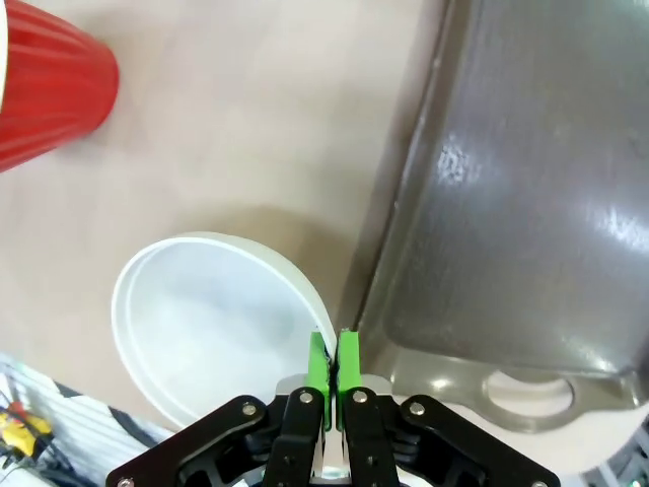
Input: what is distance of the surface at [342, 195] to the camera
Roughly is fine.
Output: The surface at [342, 195] sits about 0.19 m away.
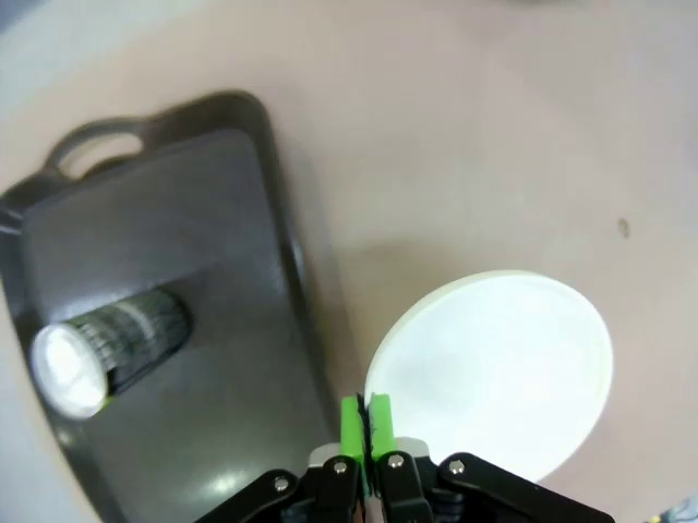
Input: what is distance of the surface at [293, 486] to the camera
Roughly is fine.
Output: The surface at [293, 486] sits about 0.09 m away.
